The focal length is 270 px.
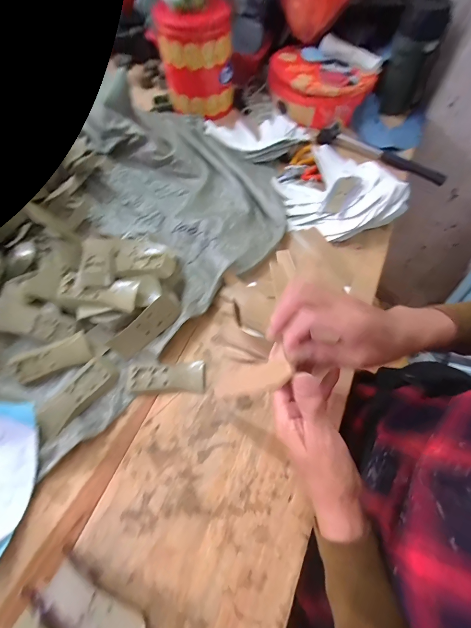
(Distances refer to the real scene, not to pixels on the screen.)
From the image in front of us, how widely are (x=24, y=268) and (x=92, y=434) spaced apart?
26.7 centimetres

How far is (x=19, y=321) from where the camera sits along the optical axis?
37.6 centimetres

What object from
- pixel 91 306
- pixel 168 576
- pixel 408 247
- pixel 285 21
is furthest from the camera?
pixel 408 247

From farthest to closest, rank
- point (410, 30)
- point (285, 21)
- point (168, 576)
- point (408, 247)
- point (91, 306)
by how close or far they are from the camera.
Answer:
point (408, 247) > point (285, 21) > point (410, 30) > point (91, 306) > point (168, 576)

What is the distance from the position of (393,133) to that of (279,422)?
0.69 meters

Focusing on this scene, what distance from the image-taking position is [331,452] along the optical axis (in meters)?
0.21

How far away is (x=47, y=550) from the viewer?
0.977 feet

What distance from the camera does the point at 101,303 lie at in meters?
0.36

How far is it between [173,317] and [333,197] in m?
0.39

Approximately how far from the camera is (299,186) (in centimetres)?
54.5

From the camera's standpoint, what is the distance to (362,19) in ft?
2.02

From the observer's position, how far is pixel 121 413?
362 millimetres

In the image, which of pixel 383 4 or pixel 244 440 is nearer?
pixel 244 440

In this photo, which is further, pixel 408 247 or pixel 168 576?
pixel 408 247

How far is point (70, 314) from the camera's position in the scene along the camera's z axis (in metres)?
0.40

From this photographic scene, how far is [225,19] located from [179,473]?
2.567ft

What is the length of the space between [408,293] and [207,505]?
1.11 meters

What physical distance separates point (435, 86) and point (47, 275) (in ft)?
2.98

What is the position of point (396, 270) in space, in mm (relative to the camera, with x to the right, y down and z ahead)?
(625, -167, 1041)

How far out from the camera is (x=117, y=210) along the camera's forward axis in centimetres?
52.3

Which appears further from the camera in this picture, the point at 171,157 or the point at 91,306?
the point at 171,157

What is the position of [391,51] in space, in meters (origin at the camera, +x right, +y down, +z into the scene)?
(0.339, -0.568, 0.596)

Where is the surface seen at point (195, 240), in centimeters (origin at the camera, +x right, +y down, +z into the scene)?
(-6.7, -12.3, 46.8)
